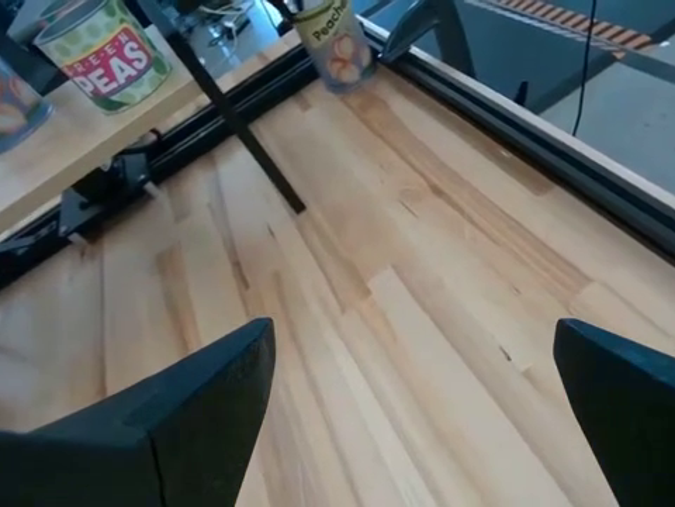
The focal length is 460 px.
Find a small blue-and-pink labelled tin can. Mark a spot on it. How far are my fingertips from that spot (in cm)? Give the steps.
Where the fingertips would meet: pixel (423, 334), depth ≈ 10.9 cm
Small blue-and-pink labelled tin can: pixel (328, 26), depth ≈ 47.3 cm
Ahead = object depth - fingertip depth = 47.3 - 10.9 = 36.4 cm
Right of the fingertips ≈ -6.4 cm
Down from the fingertips ≈ -25.9 cm
Straight-line distance = sqrt(ahead^2 + right^2 + down^2) = sqrt(36.4^2 + (-6.4)^2 + (-25.9)^2) = 45.1 cm
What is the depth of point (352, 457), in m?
0.27
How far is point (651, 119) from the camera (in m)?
1.44
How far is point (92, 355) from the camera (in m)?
0.42
